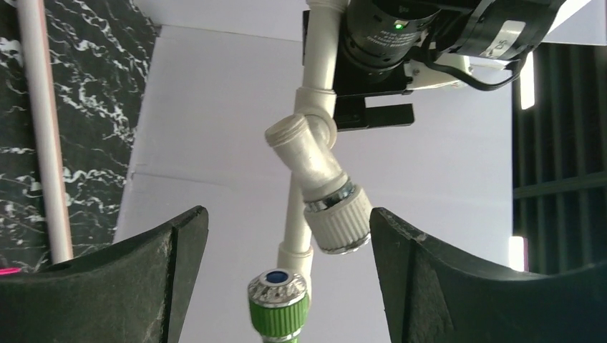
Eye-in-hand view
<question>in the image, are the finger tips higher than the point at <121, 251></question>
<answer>yes</answer>
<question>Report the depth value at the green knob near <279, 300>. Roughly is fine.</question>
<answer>around 186 millimeters</answer>
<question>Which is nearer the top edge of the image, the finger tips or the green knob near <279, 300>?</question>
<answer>the finger tips</answer>
